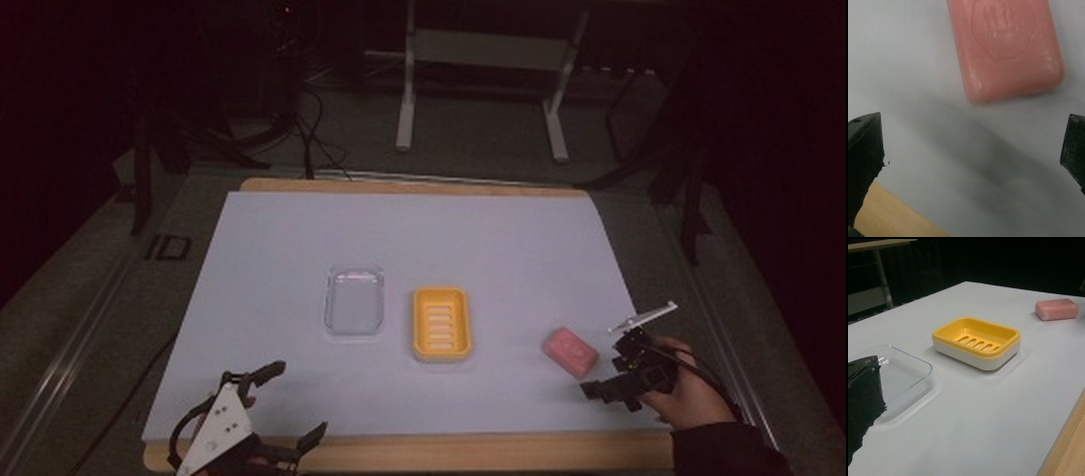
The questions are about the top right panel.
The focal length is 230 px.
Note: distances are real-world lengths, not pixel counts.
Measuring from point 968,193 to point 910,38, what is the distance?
0.367 feet

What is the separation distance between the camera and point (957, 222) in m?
0.151

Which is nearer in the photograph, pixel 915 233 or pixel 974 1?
pixel 974 1

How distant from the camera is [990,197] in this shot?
150 millimetres

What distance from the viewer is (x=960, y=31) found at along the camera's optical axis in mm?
128

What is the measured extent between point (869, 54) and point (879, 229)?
0.124m

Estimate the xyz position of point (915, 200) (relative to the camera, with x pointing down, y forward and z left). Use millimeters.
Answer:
(55, 153, 34)

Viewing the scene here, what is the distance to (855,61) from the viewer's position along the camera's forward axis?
0.158m

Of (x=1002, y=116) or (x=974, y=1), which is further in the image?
(x=1002, y=116)

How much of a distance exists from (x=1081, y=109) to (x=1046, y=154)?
0.115 feet

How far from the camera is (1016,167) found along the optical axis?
0.150 meters

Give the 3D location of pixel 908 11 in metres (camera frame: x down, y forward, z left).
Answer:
(-0.075, 0.158, 0.041)

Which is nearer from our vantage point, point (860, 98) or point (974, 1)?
point (974, 1)

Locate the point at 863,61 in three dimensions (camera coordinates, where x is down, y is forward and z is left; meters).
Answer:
(-0.040, 0.158, 0.073)

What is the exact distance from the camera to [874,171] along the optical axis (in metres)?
0.080

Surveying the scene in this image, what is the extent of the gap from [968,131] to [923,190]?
1.95 inches

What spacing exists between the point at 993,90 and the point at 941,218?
9.0cm

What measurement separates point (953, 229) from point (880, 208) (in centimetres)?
5.2

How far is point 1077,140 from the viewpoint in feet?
0.292

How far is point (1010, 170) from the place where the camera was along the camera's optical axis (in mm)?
150

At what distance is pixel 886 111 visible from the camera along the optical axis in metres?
0.156
